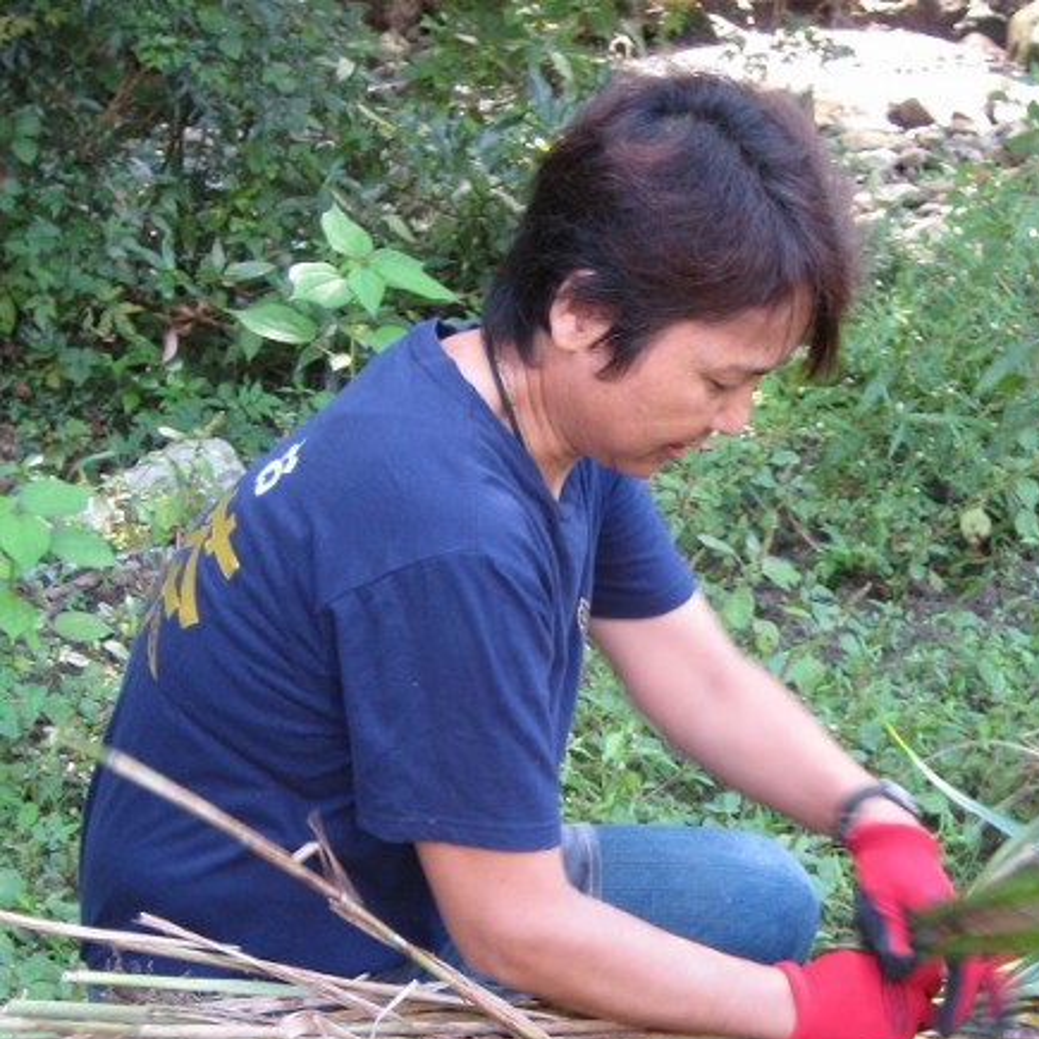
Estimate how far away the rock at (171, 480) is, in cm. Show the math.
Edge pixels: (81, 512), (239, 456)
Actual span ≈ 27.2 cm
Apparent span = √((239 - 81)² + (512 - 456)²) = 168 px
Focal length ≈ 2150 px
Depth = focal length × actual span / apparent span = 2150 × 27.2 / 168 = 348.1 cm
